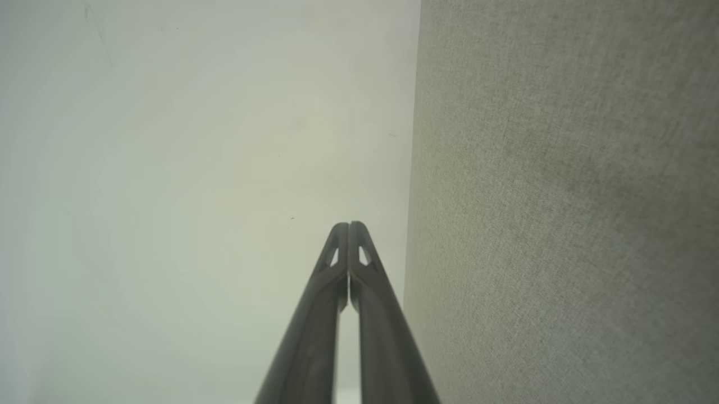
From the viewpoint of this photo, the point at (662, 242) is 4 inches away.
